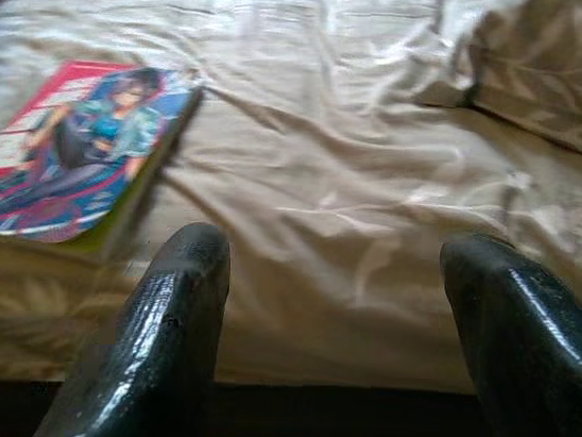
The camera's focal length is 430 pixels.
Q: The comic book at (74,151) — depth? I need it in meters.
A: ~0.352 m
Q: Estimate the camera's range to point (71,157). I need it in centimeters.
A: ~34.7 cm
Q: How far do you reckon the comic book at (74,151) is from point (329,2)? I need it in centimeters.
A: ~35.2 cm
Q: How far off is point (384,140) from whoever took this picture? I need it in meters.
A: ~0.359 m
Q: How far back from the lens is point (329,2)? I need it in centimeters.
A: ~52.5 cm
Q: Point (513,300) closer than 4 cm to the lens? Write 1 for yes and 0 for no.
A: 0
